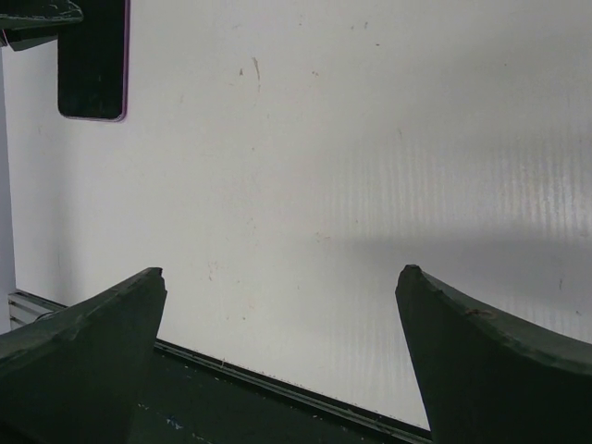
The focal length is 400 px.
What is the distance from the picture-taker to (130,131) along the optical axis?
0.414 meters

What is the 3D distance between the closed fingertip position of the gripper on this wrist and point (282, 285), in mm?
143

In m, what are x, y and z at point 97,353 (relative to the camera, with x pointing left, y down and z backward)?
(0.047, 0.032, -0.093)

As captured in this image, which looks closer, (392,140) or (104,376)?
(104,376)

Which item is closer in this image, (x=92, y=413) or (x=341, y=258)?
(x=92, y=413)

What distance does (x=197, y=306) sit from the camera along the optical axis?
35.5cm

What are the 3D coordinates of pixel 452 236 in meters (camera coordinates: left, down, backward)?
(-0.082, 0.008, -0.211)

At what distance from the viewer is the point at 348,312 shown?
0.254 meters

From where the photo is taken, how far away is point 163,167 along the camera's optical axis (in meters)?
0.378

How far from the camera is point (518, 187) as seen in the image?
19.1 centimetres

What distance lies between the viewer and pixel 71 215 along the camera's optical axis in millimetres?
523

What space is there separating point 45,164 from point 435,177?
574mm

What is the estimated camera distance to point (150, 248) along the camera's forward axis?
0.401 meters

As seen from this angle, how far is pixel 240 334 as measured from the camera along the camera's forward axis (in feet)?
1.048

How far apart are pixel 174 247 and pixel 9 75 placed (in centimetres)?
54.5

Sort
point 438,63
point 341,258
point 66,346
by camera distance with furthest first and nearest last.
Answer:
point 341,258, point 438,63, point 66,346

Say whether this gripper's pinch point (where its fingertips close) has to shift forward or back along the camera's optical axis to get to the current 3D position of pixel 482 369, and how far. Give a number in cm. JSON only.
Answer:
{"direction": "back", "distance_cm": 6.2}

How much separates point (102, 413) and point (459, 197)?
183mm

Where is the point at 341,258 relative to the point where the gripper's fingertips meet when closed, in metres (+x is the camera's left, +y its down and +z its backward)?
(-0.035, 0.004, -0.107)

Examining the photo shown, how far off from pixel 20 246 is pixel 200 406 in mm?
514

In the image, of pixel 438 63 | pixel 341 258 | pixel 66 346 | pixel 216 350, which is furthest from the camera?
pixel 216 350

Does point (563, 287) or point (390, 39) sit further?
point (390, 39)

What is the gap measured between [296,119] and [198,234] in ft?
0.459

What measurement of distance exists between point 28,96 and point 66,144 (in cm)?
16.9

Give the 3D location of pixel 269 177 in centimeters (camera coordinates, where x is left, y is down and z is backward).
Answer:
(1.9, -3.3, -29.2)

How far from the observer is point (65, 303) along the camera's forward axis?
0.552 metres

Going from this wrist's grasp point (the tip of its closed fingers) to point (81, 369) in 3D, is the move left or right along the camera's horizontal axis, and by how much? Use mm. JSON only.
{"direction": "left", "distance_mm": 42}
